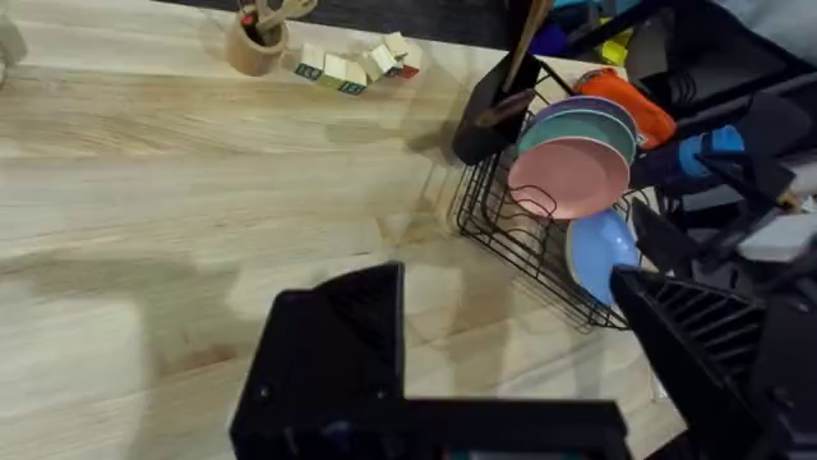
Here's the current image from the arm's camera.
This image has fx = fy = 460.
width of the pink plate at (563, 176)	0.175m
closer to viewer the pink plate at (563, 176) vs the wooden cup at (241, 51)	the wooden cup
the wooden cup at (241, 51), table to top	0.059m
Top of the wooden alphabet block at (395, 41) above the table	0.059m
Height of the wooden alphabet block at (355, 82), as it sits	0.031m
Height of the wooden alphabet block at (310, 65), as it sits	0.031m
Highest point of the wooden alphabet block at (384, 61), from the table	0.060m
